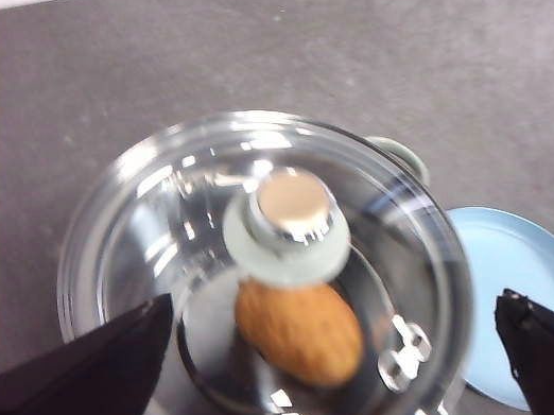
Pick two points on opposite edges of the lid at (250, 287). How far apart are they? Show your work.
Real size ≈ 24.2 cm
Edge pixels: (58, 289), (468, 285)
Size in pixels = sqrt((468 - 58)^2 + (289 - 285)^2) = 410 px
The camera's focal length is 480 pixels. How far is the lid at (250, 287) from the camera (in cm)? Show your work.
Distance from the camera = focal length * real size / size in pixels = 480 * 24.2 / 410 = 28.3 cm
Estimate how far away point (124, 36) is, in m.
0.59
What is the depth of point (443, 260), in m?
0.33
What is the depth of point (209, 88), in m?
0.56
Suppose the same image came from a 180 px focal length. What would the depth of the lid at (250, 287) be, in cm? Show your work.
Distance from the camera = focal length * real size / size in pixels = 180 * 24.2 / 410 = 10.6 cm
